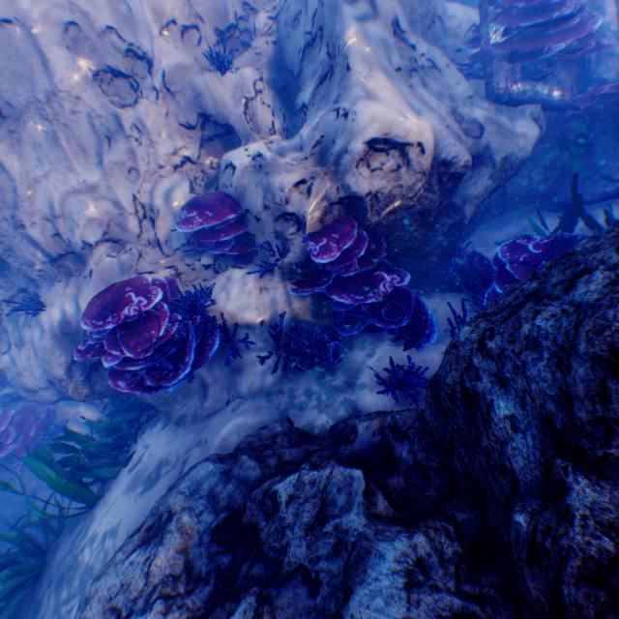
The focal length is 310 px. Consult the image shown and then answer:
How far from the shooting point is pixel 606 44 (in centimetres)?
562

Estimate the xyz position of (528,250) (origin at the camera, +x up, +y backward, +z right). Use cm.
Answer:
(73, -380, 269)

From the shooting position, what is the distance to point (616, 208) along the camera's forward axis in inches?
217

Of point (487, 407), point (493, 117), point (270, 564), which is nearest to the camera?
point (487, 407)

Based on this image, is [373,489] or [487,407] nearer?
[487,407]

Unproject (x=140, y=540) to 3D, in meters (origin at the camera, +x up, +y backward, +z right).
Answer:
(-1.95, -2.62, -1.43)

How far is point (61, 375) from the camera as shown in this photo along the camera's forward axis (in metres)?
5.14

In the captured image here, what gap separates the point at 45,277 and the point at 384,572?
265 inches

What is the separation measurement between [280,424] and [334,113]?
4051mm

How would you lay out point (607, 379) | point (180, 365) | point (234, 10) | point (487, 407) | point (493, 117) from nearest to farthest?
point (607, 379), point (487, 407), point (180, 365), point (493, 117), point (234, 10)

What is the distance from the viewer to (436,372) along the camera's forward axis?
2344 millimetres

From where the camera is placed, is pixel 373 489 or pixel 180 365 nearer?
pixel 373 489

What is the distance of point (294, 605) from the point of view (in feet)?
6.51

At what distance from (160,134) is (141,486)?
16.9 feet

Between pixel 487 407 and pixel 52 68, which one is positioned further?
pixel 52 68

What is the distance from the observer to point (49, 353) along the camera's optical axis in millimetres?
5156

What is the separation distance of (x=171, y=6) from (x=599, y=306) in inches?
275

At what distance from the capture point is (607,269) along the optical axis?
1632 millimetres

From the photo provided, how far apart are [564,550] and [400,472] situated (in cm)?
124

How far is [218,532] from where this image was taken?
2467 mm

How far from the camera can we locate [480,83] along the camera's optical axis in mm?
6133

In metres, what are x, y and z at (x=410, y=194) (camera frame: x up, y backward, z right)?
(1.50, -4.05, 1.32)

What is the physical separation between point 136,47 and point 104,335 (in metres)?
4.60
